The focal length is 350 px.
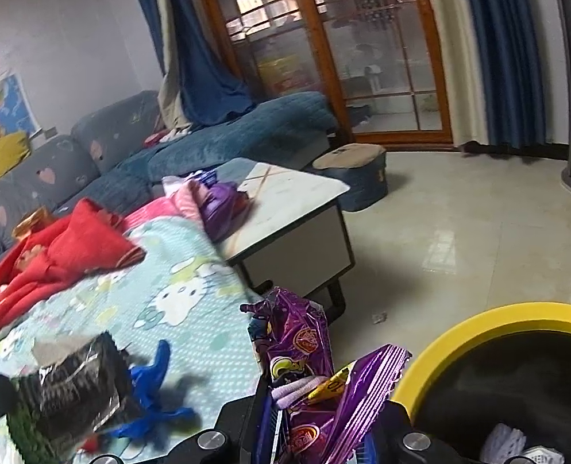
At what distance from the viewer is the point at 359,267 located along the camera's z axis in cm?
125.6

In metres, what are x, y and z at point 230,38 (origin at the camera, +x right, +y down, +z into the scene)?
(-0.466, -1.596, 2.548)

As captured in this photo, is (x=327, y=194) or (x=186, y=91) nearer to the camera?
(x=327, y=194)

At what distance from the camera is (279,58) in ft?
8.169

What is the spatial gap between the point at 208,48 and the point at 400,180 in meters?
1.792

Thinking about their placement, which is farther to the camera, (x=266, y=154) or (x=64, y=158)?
(x=64, y=158)

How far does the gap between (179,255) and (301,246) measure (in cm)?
44.7

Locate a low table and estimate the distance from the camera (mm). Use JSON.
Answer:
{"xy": [293, 208], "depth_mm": 832}

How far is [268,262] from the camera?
2.748 ft

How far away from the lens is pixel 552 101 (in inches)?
54.45

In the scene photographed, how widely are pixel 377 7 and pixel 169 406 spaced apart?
2.398 meters

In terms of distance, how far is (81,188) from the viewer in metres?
2.437

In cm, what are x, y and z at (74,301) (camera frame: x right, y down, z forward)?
(-32.9, 9.4, 47.0)

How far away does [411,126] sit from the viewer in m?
2.238

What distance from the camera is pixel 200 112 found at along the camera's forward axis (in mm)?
2418

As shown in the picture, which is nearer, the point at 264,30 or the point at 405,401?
the point at 405,401

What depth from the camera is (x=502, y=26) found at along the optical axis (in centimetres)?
123.3

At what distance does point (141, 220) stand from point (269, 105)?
62.36 inches
